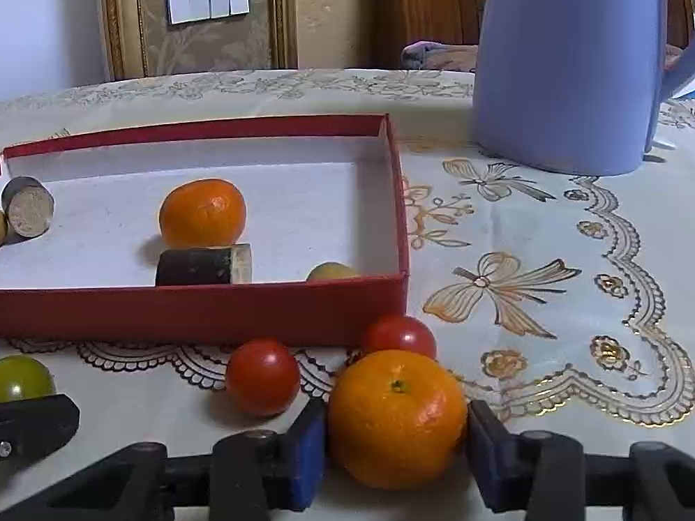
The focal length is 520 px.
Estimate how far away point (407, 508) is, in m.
0.147
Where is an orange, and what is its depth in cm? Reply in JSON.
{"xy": [398, 429], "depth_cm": 12.4}
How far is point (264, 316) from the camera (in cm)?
19.0
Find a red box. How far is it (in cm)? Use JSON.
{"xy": [132, 307], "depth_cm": 18.4}
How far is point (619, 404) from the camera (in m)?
0.179
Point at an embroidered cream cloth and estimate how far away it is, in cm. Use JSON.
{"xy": [691, 261], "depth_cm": 26.6}
